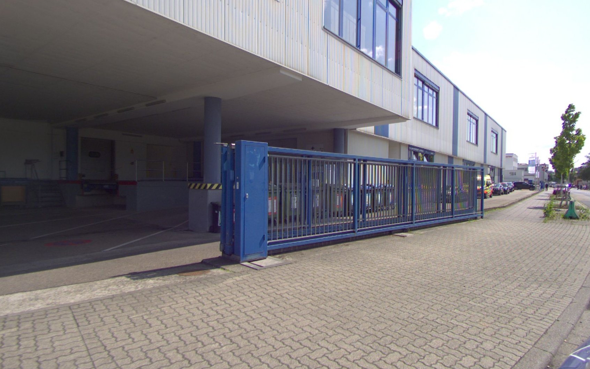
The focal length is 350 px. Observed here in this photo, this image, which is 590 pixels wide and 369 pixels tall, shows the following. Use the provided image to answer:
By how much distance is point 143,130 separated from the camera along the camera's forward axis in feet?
70.2

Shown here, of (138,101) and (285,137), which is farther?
(285,137)

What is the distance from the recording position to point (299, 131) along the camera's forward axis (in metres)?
19.1

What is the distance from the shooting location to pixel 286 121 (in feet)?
57.4

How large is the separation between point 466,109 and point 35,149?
36870 millimetres

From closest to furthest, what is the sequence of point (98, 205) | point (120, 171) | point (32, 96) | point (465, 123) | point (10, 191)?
point (32, 96) < point (10, 191) < point (98, 205) < point (120, 171) < point (465, 123)

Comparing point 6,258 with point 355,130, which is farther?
point 355,130

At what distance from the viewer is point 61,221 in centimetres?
1318

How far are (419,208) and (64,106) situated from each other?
47.6 feet

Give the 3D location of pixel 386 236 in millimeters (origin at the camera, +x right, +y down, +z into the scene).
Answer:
(2423, 1316, 9150)

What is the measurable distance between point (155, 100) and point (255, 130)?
27.6 ft

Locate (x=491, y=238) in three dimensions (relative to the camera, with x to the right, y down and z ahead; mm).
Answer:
(5281, 1385, 9192)

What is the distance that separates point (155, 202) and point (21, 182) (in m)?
6.02

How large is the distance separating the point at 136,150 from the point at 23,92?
1144 cm

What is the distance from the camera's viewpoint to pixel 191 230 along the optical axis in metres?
11.3

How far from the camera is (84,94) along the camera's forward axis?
41.0 ft

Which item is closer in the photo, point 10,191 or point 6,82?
point 6,82

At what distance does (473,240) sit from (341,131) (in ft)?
32.4

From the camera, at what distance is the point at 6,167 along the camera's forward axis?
718 inches

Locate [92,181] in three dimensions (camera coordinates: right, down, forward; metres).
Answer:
(-11.33, -0.17, 19.71)

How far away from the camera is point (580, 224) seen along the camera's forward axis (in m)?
12.8

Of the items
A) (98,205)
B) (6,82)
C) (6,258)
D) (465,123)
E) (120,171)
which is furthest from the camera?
(465,123)

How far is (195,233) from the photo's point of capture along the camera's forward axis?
10793 millimetres
